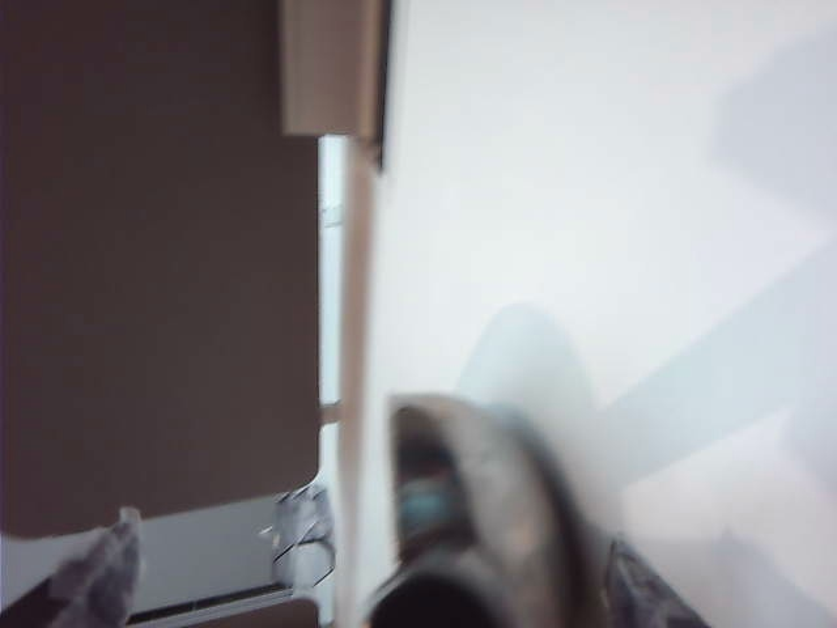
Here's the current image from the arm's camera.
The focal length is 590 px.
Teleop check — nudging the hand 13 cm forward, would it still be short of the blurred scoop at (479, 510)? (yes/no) no
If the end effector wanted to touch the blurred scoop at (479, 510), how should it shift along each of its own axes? right 2.3 cm, down 5.6 cm, forward 5.4 cm
